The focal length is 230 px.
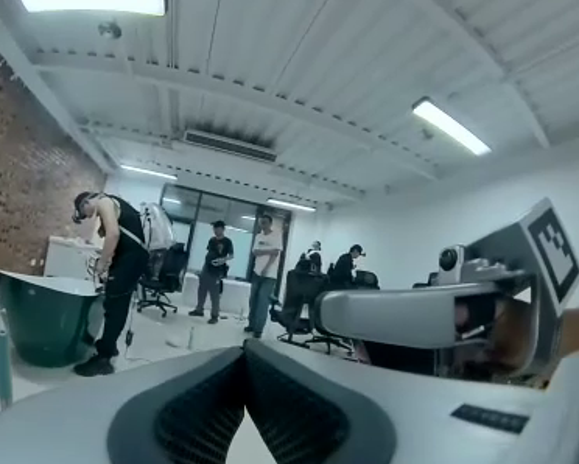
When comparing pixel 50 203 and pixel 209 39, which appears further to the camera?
pixel 50 203

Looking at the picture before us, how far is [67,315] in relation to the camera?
1.014 meters

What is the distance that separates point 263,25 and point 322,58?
23.71 inches

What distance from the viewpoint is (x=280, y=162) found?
417.0 centimetres

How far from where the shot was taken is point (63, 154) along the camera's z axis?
2.391 m

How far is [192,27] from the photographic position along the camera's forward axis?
1483 millimetres

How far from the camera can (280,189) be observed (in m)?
5.104

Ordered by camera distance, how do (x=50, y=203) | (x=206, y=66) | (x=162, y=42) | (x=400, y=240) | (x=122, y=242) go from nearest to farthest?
(x=122, y=242)
(x=162, y=42)
(x=206, y=66)
(x=50, y=203)
(x=400, y=240)

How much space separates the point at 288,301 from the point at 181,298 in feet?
7.997

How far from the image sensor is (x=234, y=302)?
4.249m

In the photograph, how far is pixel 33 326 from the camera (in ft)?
2.763

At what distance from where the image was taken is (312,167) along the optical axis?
13.904ft

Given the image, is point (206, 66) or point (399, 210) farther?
point (399, 210)

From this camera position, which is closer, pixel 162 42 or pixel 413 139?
pixel 162 42

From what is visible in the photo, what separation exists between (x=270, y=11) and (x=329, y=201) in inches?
170.85

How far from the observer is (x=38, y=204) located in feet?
6.734

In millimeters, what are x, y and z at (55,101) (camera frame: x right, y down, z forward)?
(-2941, -1733, 1846)

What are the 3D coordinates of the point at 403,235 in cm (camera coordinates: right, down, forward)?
(192.2, 6.8, 387.0)

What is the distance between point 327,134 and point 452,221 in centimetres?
214.2

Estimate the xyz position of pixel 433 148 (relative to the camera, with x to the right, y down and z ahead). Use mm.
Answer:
(2023, -1122, 3008)

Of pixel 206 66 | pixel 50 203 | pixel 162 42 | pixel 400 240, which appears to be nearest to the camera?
pixel 162 42

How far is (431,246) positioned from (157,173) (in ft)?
16.533

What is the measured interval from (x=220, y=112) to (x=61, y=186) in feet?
9.084
